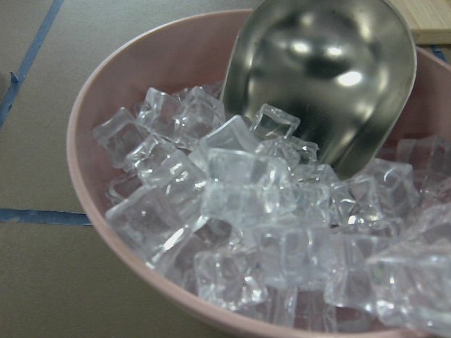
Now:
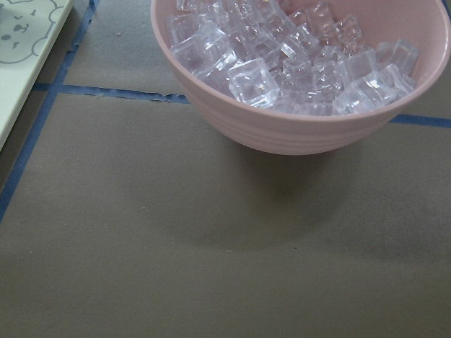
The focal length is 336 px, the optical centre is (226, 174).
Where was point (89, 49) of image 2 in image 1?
[4, 149]
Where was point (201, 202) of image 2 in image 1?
out of view
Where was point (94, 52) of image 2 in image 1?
[11, 154]
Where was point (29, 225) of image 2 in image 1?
out of view
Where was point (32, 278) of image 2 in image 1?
out of view
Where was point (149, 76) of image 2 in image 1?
hidden
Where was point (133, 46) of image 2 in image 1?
[64, 142]
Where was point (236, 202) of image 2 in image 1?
out of view
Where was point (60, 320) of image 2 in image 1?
out of view
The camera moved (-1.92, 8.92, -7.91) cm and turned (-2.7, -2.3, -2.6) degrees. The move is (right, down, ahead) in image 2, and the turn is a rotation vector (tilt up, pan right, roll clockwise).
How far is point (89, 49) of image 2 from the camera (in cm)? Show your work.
Match in image 1: (4, 149)
Lens distortion: small
With the camera's turn undone = (4, 149) rotated by (2.7, 2.3, 2.6) degrees = (23, 124)
Parallax in y = 124 - 49 = 75 px
Pixels from centre = 124 - 174 = -50 px
Depth = (focal length * move down - pixels from centre * move ahead) / parallax = (336 * 8.92 - (-50) * (-7.91)) / 75 = (2997.12 - 395.5) / 75 = 2601.62 / 75 = 34.7 cm
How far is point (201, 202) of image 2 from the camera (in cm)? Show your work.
Match in image 1: out of view, so can't triangulate
Depth ~ 26.4 cm
